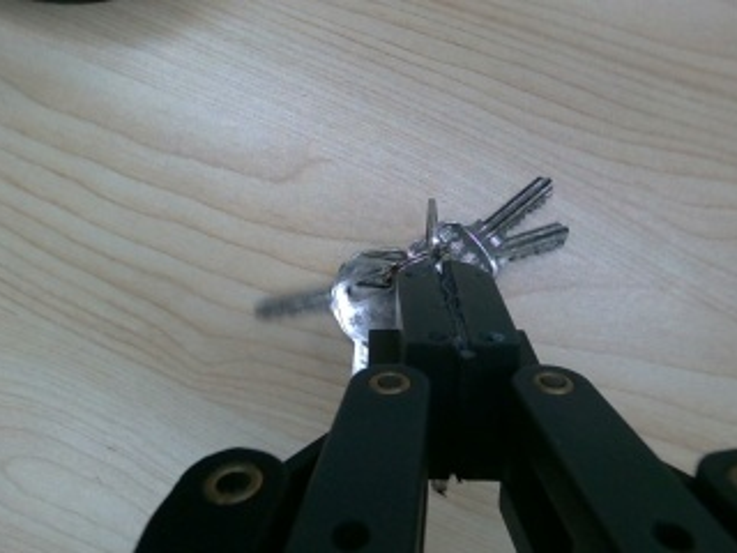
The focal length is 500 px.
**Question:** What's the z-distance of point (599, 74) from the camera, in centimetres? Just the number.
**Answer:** 15.7

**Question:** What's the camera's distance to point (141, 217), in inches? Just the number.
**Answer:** 6.6

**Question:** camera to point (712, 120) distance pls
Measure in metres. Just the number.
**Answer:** 0.153

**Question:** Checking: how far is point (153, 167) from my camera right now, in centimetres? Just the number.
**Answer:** 16.9

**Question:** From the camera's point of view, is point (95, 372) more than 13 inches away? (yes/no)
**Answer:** no

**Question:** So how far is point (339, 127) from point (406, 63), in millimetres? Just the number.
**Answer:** 31

